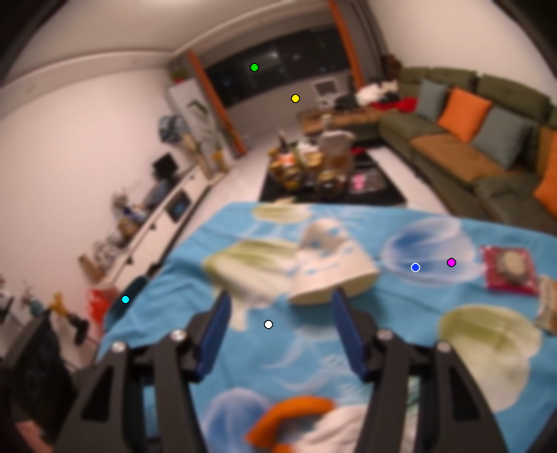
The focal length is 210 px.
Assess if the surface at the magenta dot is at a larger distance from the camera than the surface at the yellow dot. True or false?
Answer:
False
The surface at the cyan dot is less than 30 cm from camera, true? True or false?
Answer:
False
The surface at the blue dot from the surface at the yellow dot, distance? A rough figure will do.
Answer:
467 cm
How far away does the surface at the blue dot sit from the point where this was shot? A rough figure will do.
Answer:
19 cm
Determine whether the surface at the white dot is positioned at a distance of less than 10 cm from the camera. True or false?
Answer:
False
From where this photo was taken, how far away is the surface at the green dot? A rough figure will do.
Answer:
327 cm
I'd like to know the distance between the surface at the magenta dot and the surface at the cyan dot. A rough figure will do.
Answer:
70 cm
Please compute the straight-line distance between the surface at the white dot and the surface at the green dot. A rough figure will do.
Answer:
476 cm
